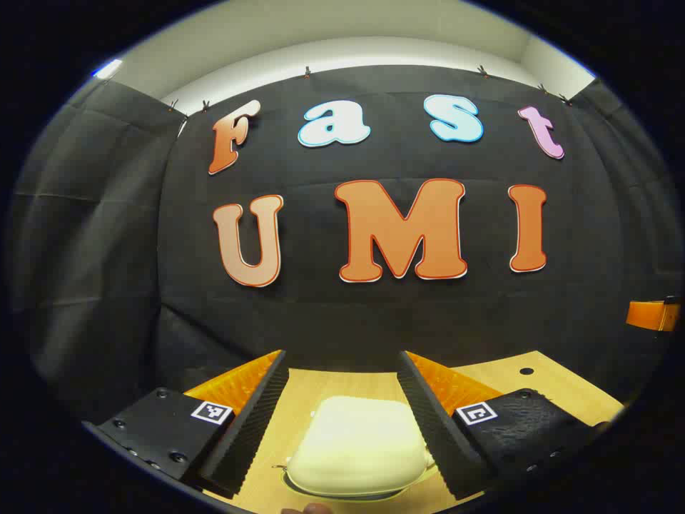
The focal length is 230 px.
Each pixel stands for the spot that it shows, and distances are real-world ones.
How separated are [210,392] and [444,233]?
65.2cm

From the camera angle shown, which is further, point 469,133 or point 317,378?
point 317,378

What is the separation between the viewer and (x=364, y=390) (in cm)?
65.3

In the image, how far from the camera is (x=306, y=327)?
74.9 cm

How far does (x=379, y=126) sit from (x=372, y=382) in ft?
3.272

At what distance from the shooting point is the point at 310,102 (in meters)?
0.655

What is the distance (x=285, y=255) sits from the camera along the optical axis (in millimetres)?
729

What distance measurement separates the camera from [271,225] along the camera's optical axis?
717 millimetres

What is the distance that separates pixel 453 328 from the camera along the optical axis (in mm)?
636

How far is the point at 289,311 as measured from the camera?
0.751m

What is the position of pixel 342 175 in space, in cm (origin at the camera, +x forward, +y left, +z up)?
(65.6, 0.1, 28.0)

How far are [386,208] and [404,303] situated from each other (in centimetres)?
32.8

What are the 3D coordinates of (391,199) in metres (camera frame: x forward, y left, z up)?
(0.634, -0.142, 0.190)

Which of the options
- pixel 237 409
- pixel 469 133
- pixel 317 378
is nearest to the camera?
pixel 237 409

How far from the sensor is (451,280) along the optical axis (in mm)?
617

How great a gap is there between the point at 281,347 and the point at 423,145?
0.925 meters

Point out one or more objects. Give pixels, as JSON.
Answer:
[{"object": "table", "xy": [551, 385]}, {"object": "cream suitcase", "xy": [354, 450]}]
